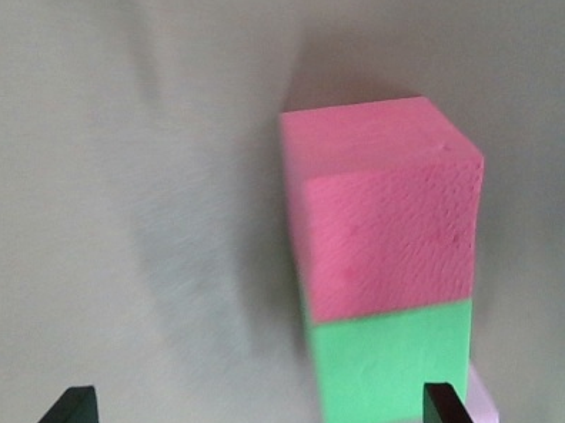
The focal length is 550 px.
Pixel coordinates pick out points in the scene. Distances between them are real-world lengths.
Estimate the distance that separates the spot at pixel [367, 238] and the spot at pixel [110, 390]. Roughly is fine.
The distance separating the spot at pixel [367, 238] and the spot at pixel [110, 390] is roughly 179 millimetres.
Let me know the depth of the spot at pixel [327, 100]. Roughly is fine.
The distance between the lens and the spot at pixel [327, 100] is 217 millimetres.
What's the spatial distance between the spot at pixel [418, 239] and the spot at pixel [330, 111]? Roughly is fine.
The spot at pixel [330, 111] lies at a distance from the spot at pixel [418, 239] of about 69 millimetres.
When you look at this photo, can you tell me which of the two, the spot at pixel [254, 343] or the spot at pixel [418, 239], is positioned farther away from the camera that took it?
Ranking the spot at pixel [254, 343] and the spot at pixel [418, 239] by depth, the farther comes out as the spot at pixel [254, 343].
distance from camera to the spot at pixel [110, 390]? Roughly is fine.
The spot at pixel [110, 390] appears at a camera distance of 281 millimetres.
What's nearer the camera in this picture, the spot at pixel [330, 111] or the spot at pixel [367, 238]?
Looking at the spot at pixel [330, 111] and the spot at pixel [367, 238], what sits nearer the lens is the spot at pixel [367, 238].
